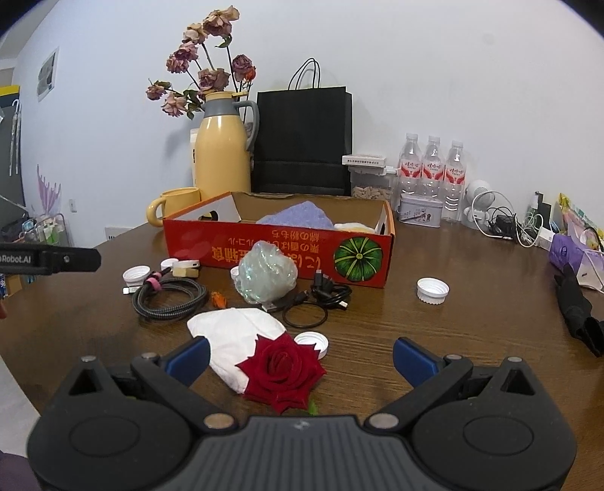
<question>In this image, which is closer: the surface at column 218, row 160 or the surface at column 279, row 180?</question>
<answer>surface at column 218, row 160</answer>
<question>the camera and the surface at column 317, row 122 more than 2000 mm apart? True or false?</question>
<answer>False</answer>
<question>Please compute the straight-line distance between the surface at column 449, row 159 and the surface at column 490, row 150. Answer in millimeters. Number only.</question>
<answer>138</answer>
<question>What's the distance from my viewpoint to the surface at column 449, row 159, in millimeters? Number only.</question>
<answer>640</answer>
